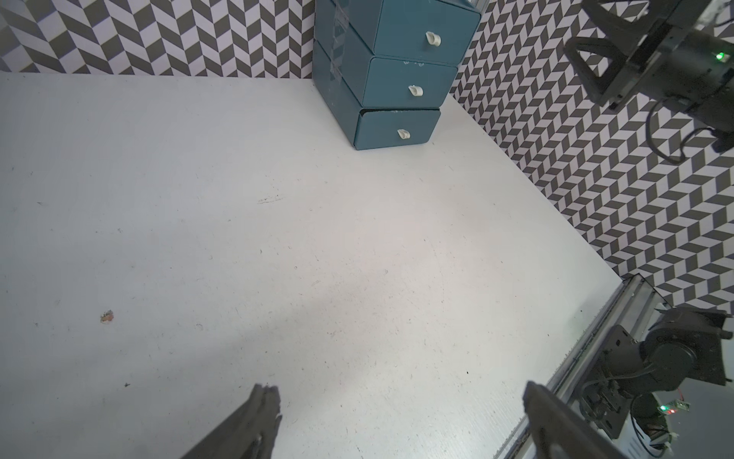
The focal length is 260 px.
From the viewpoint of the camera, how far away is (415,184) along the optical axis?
20.22 inches

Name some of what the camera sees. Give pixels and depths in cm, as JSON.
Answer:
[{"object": "bottom drawer", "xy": [396, 132], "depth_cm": 52.1}]

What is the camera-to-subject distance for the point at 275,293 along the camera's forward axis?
0.32m

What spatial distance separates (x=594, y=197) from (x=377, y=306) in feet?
2.00

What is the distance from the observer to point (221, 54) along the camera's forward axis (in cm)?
46.3

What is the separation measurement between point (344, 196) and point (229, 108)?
259 millimetres

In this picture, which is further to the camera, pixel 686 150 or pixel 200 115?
pixel 686 150

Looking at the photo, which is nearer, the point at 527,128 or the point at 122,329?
the point at 122,329

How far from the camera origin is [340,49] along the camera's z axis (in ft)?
1.48

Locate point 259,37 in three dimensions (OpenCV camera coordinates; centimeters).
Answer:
(-23.7, -35.9, 47.4)

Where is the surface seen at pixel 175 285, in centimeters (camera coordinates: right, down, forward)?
(-23.6, 4.2, 28.6)

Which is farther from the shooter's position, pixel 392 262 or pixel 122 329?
pixel 392 262

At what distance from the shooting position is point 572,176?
647 millimetres

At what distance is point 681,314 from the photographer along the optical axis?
0.33m

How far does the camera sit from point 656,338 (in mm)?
324

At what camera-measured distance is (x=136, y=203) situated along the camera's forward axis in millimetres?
319

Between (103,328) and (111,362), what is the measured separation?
0.107 feet

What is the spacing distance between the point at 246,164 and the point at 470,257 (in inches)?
15.67
